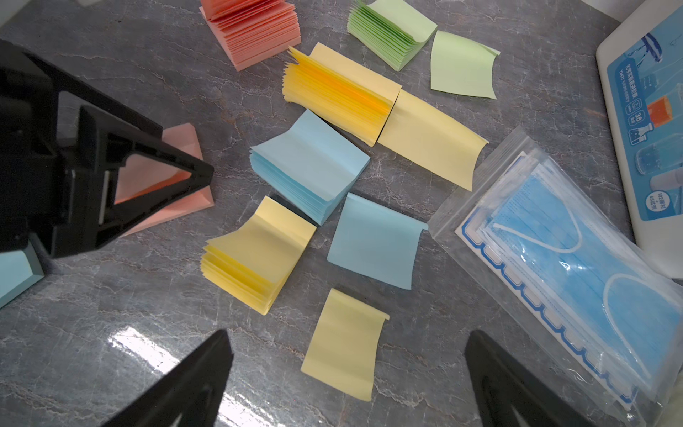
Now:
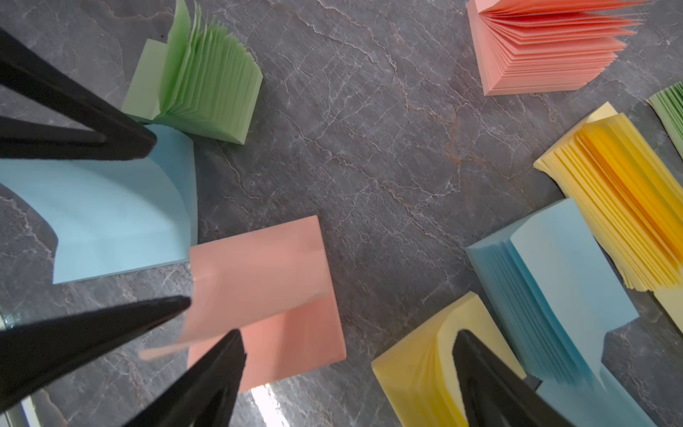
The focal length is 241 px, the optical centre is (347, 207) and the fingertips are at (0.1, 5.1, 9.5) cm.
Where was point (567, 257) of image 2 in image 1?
[316, 145]
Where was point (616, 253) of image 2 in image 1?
[348, 128]
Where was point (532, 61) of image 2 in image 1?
[241, 36]
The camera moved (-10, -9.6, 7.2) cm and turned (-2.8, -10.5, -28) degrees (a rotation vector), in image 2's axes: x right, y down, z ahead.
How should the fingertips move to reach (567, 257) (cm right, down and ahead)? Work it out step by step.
Match in image 1: (316, 145)
Lens distortion: small
Corrected for the turn = (316, 145) rotated by (2.8, 10.5, 28) degrees = (395, 136)
Disparity in x = 395 - 567 = -172 px
Pixels from centre = 395 - 347 = 48 px
Depth = (focal length · move right - pixels from centre · move ahead) / disparity = (241 · (-10) - 48 · 7.2) / (-172) = (-2410 - 345.6) / (-172) = -2755.6 / (-172) = 16.0 cm
Right of the camera ≈ 14.6 cm
Down from the camera ≈ 3.1 cm
Offset = (right, down, depth) - fingertips = (14.6, 3.1, 16.0) - (0.1, 5.1, 9.5) = (14.5, -2.0, 6.5) cm
Would the fingertips close on that exact spot? no
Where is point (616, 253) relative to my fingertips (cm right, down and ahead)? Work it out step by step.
Match in image 1: (348, 128)
Lens distortion: small
Corrected for the turn = (348, 128) rotated by (2.8, 10.5, 28) degrees = (434, 134)
Disparity in x = 434 - 616 = -182 px
Pixels from centre = 434 - 347 = 87 px
Depth = (focal length · move right - pixels from centre · move ahead) / disparity = (241 · (-10) - 87 · 7.2) / (-182) = (-2410 - 626.4) / (-182) = -3036.4 / (-182) = 16.7 cm
Right of the camera ≈ 18.7 cm
Down from the camera ≈ 3.0 cm
Offset = (right, down, depth) - fingertips = (18.7, 3.0, 16.7) - (0.1, 5.1, 9.5) = (18.6, -2.1, 7.2) cm
Would the fingertips close on that exact spot? no
